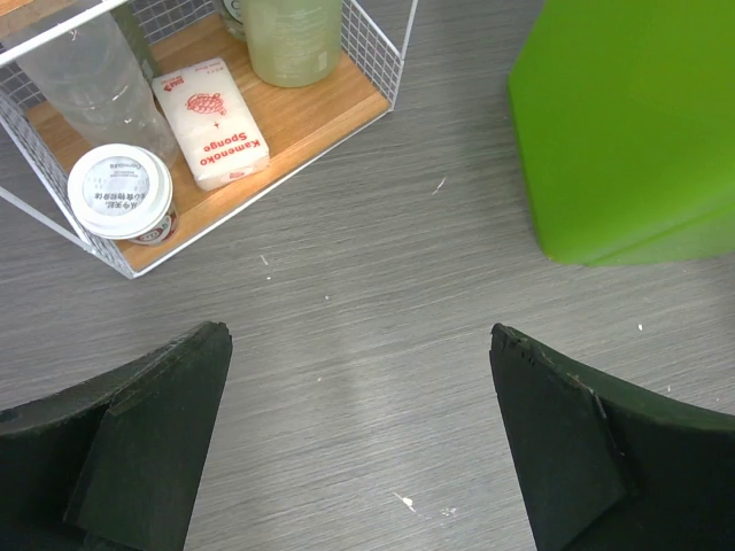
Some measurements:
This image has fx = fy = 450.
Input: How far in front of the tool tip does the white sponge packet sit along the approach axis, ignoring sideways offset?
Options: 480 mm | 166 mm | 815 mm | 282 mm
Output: 282 mm
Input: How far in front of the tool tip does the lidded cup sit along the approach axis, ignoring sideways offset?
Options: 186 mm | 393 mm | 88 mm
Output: 186 mm
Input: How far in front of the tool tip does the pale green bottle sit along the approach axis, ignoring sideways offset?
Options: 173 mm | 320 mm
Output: 320 mm
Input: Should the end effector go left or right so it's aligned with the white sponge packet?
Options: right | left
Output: left
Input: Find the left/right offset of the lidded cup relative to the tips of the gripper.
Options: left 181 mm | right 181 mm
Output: left 181 mm
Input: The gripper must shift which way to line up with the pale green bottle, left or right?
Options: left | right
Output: left
